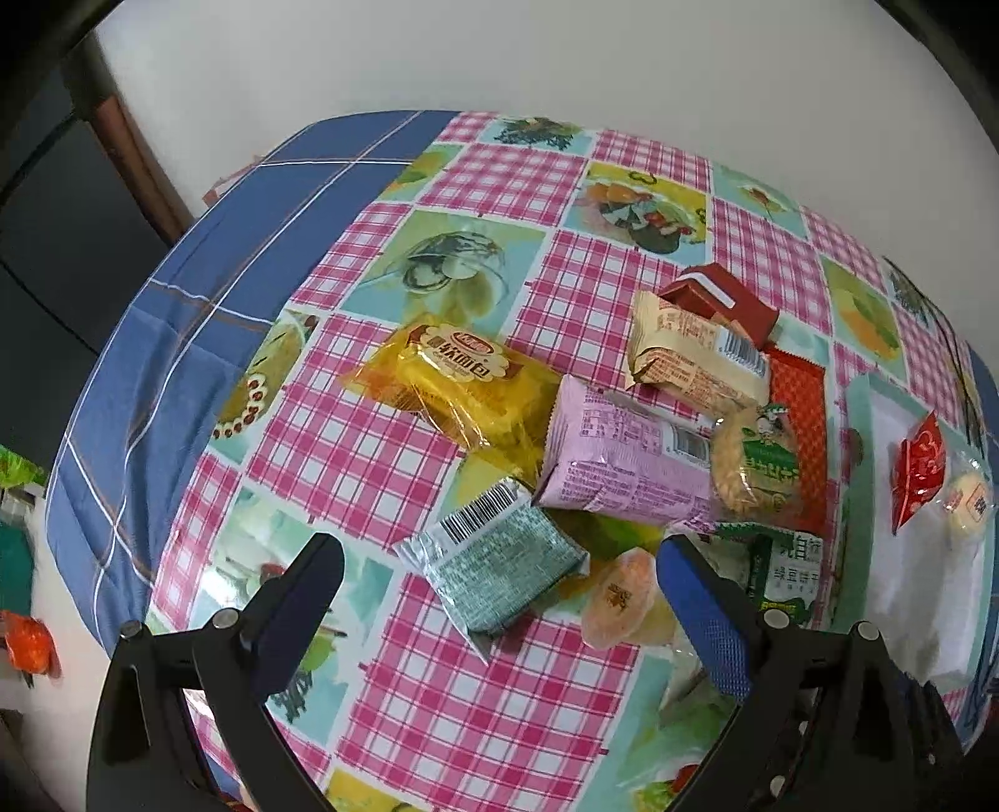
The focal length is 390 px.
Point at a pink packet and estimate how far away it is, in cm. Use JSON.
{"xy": [615, 461], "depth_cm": 15.1}
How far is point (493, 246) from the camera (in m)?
0.26
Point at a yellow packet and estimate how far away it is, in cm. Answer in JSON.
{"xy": [487, 396], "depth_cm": 16.5}
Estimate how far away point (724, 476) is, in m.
0.15
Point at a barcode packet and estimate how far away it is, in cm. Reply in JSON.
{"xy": [494, 553], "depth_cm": 15.5}
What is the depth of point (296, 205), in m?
0.31
